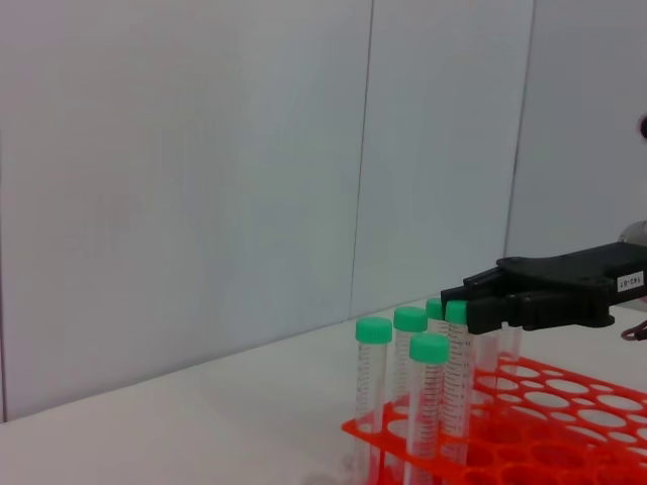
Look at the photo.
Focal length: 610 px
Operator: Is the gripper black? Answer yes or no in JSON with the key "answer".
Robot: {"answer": "yes"}
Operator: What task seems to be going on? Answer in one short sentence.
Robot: A robot gripper seems to be placing a capped tube into a rack or picking it up.
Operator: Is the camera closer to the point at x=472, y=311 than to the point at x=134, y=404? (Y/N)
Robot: Y
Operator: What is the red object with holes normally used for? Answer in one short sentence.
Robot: It is normally used to hold tubes upright.
